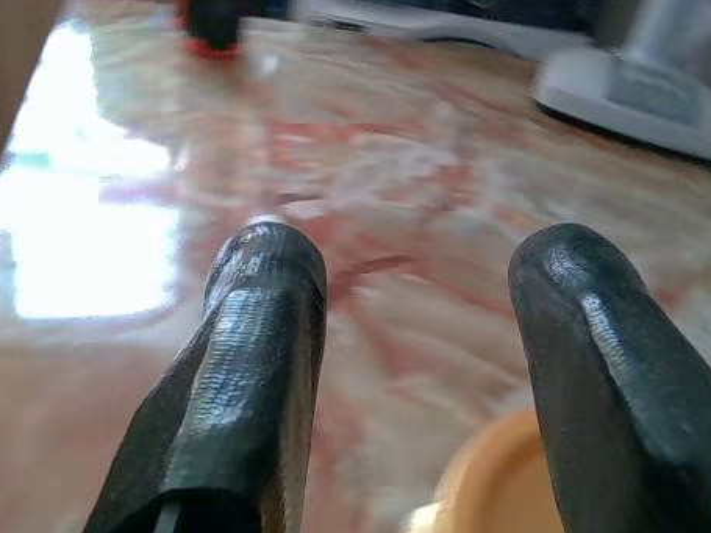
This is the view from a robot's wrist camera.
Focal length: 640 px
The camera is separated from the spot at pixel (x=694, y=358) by 67 millimetres.
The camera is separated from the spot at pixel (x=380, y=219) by 375 millimetres.
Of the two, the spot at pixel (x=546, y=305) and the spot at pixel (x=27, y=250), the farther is the spot at pixel (x=27, y=250).
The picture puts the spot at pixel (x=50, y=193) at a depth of 324 millimetres.
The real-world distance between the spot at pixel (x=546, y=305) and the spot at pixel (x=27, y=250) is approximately 256 millimetres.
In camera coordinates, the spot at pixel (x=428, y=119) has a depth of 555 millimetres.
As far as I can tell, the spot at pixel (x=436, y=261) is 348 millimetres from the camera.
